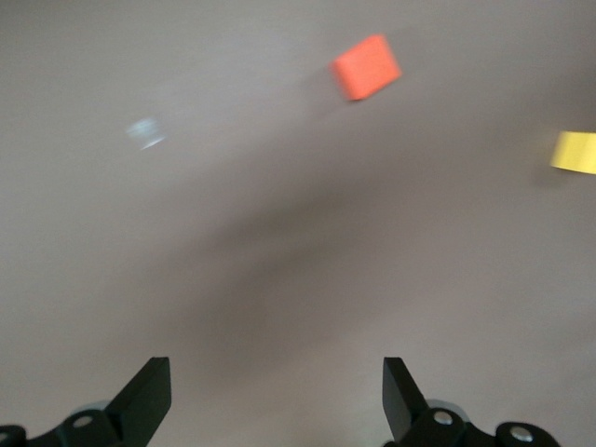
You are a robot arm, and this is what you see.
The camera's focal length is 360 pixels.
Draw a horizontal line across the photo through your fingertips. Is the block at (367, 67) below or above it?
above
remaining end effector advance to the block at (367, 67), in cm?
24.1cm
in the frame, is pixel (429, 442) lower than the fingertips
yes
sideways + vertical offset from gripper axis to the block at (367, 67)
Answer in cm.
8.1cm to the right, 21.4cm up
